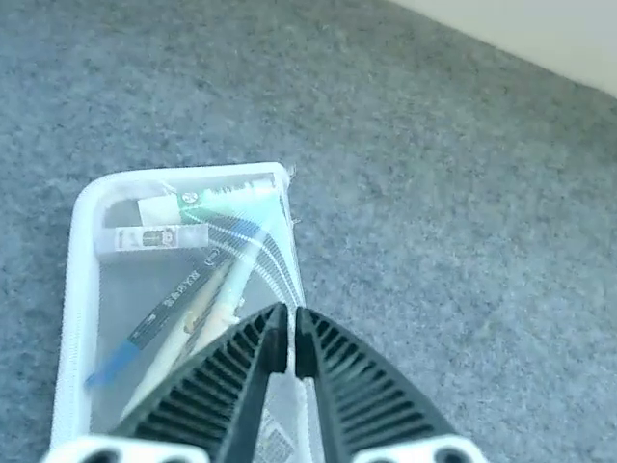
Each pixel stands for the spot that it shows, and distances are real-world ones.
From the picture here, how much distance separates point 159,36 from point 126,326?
0.811ft

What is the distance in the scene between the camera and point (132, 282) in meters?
0.233

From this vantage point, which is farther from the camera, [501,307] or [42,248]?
[501,307]

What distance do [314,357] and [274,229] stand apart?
0.148m

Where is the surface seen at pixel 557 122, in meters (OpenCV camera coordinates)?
(0.218, -0.100, 0.401)

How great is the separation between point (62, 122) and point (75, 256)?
0.109 meters

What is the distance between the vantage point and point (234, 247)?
0.246 metres

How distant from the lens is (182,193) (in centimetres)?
26.5

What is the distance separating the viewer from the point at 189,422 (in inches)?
3.24

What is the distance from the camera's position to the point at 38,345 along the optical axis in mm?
221

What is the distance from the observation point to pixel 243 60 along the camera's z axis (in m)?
0.359

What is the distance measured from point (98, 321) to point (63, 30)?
24.6 cm

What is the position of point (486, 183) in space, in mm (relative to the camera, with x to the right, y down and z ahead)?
(130, -38, 341)

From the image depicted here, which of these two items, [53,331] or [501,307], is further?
[501,307]

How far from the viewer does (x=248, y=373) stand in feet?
0.325

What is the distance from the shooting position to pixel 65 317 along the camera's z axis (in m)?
0.227

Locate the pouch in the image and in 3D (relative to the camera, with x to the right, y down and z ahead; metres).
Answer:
[184,290], at (-0.072, 0.031, 0.231)
